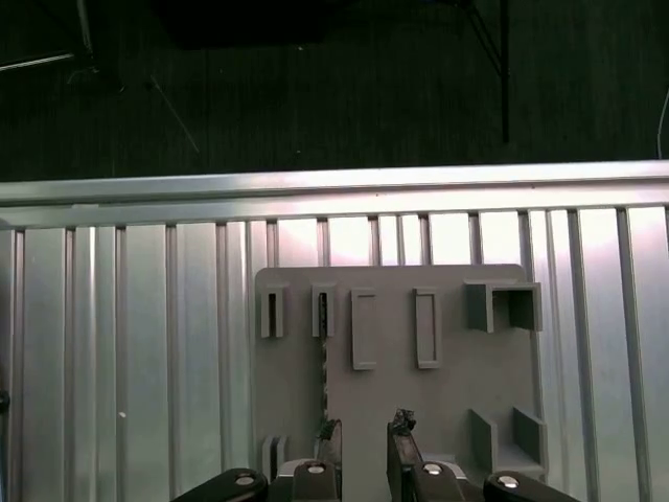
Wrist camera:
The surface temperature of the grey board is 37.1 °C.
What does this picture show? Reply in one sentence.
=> A two-fingered gripper is over a grey board with raised slots and brackets, which lies on a ridged metal surface.
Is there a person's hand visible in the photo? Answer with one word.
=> No
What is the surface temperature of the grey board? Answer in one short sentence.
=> The grey board's surface temperature is 37.1 °C.
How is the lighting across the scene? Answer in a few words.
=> Uneven, with bright glare and dark background
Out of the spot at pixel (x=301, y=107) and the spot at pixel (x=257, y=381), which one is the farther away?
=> The more distant is the spot at pixel (x=301, y=107).
